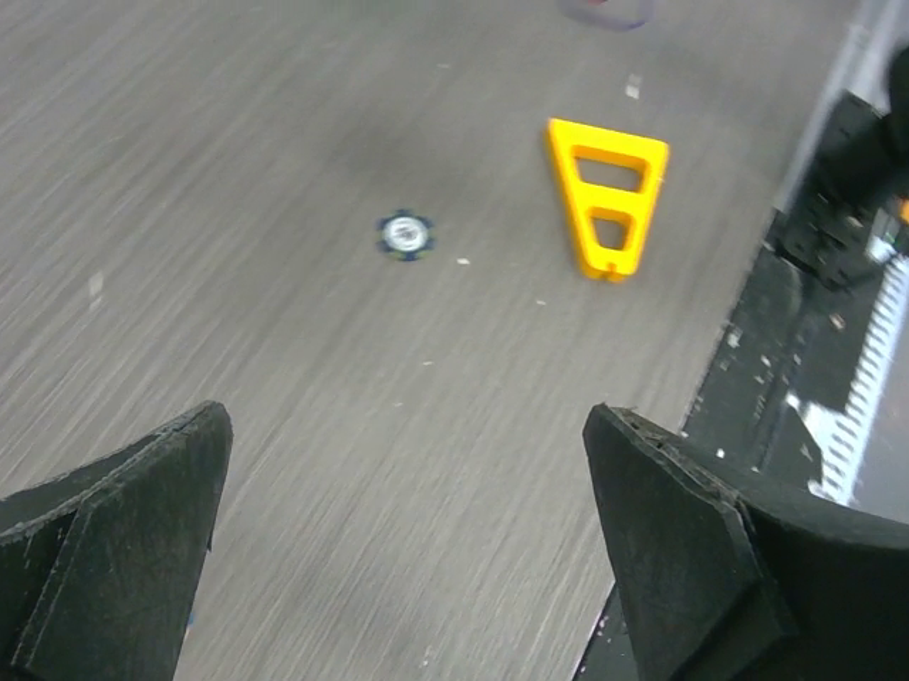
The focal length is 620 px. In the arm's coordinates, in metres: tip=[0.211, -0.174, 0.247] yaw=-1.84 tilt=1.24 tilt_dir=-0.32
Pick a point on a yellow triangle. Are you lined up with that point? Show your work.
Yellow triangle: pixel (598, 202)
Going straight down, the gripper lands at: (362, 513)
Offset right in the image ≈ 0.165 m
Offset up in the image ≈ 0.225 m
Image right, in the arm's axes = (cos(yaw), sin(yaw)) = (cos(-1.84), sin(-1.84)) = (-0.266, -0.964)
Image up, in the arm's axes = (-sin(yaw), cos(yaw)) = (0.964, -0.266)
Move = offset right * image right + offset up * image up = 0.165 * (-0.266, -0.964) + 0.225 * (0.964, -0.266) = (0.173, -0.219) m
Target = tip + move = (0.211, -0.174) + (0.173, -0.219) = (0.384, -0.393) m
Length of the move = sqrt(0.173^2 + (-0.219)^2) = 0.279 m
Lined up (within 0.02 m)? 0.279 >= 0.02, so no
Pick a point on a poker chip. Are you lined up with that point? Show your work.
Poker chip: pixel (405, 230)
Going straight down, the gripper lands at: (362, 513)
Offset right in the image ≈ 0.022 m
Offset up in the image ≈ 0.194 m
Image right, in the arm's axes = (cos(yaw), sin(yaw)) = (cos(-1.84), sin(-1.84)) = (-0.266, -0.964)
Image up, in the arm's axes = (-sin(yaw), cos(yaw)) = (0.964, -0.266)
Move = offset right * image right + offset up * image up = 0.022 * (-0.266, -0.964) + 0.194 * (0.964, -0.266) = (0.181, -0.073) m
Target = tip + move = (0.211, -0.174) + (0.181, -0.073) = (0.392, -0.247) m
Length of the move = sqrt(0.181^2 + (-0.073)^2) = 0.195 m
Lined up (within 0.02 m)? 0.195 >= 0.02, so no
